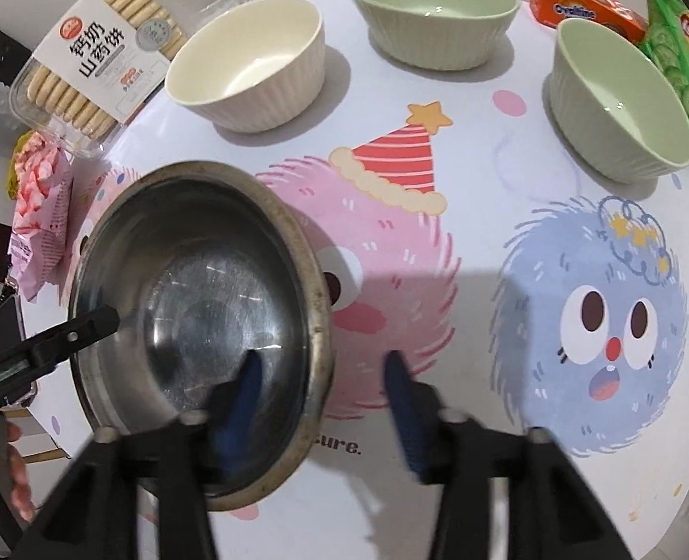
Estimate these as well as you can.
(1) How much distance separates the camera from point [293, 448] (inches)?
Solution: I'd estimate 4.2 in.
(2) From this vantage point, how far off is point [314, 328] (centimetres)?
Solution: 11.0 cm or so.
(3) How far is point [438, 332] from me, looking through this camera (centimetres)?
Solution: Depth: 15.4 cm.
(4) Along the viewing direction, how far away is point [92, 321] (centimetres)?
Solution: Approximately 12.7 cm.
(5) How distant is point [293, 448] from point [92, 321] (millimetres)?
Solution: My estimate is 129 mm.
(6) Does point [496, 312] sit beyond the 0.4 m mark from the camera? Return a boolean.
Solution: False
